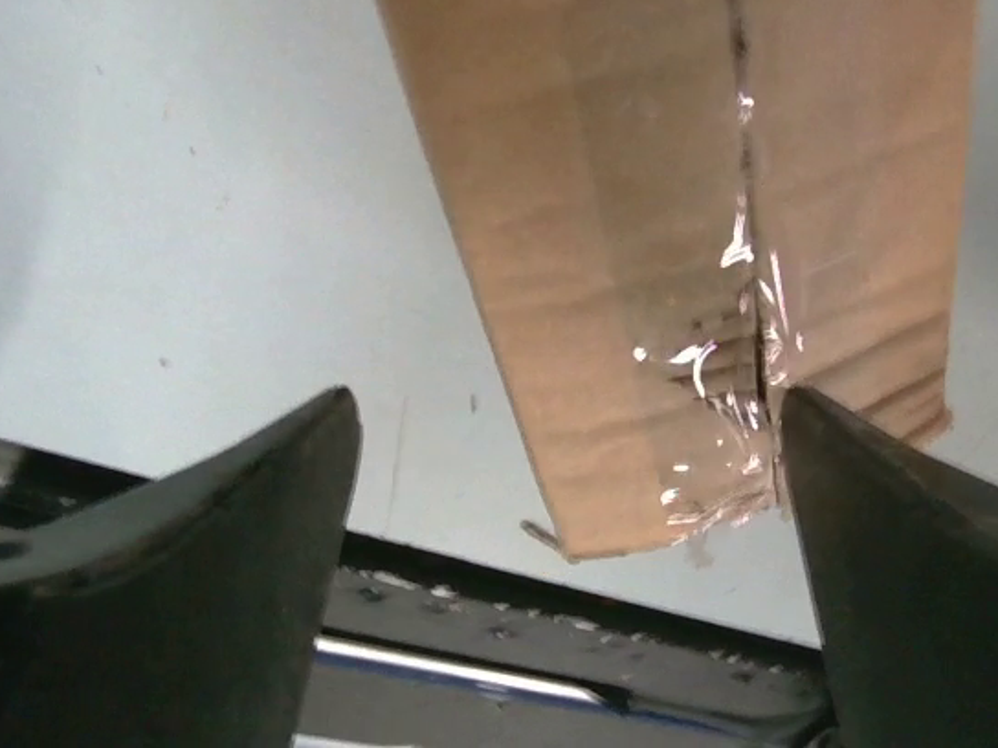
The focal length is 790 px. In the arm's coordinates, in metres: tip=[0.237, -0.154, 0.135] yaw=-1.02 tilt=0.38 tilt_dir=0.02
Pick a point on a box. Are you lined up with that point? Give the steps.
Box: pixel (681, 33)
Going straight down, the gripper lands at: (566, 397)
Gap right in the image ≈ 0.018 m
Gap up in the image ≈ 0.068 m
Image right, in the arm's axes = (cos(yaw), sin(yaw)) = (cos(-1.02), sin(-1.02)) = (0.523, -0.852)
Image up, in the arm's axes = (-sin(yaw), cos(yaw)) = (0.852, 0.523)
Move = gap right · image right + gap up · image up = 0.018 · (0.523, -0.852) + 0.068 · (0.852, 0.523) = (0.067, 0.020) m
Target = tip + move = (0.237, -0.154) + (0.067, 0.020) = (0.304, -0.134) m
Distance to move = √(0.067² + 0.020²) = 0.070 m
Lined up (within 0.02 m)? 0.070 ≥ 0.02, so no
